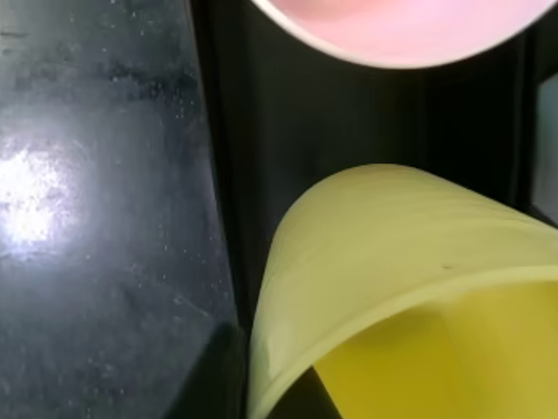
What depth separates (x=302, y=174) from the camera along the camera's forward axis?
191 mm

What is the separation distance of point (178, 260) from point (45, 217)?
0.164 ft

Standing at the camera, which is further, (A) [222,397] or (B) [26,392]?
(B) [26,392]

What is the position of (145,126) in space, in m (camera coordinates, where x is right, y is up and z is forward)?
(-0.046, 0.028, 0.173)

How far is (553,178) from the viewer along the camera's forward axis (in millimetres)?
181

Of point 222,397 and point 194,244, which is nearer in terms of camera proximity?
point 222,397

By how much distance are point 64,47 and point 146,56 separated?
0.085 feet

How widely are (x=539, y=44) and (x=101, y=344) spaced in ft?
0.626

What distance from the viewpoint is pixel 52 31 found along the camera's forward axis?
156mm

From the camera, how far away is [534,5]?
0.097 m

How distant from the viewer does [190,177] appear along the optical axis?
0.182 meters

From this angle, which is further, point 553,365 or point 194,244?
point 194,244

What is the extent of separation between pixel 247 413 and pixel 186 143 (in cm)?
11.9

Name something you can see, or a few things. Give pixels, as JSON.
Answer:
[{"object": "tilted yellow cup", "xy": [444, 326]}]

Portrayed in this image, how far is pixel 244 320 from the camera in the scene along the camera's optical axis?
0.205 meters

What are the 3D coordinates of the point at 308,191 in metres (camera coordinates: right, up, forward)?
(0.010, 0.006, 0.187)

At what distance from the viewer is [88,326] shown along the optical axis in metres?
0.192

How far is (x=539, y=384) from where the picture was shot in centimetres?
13.3
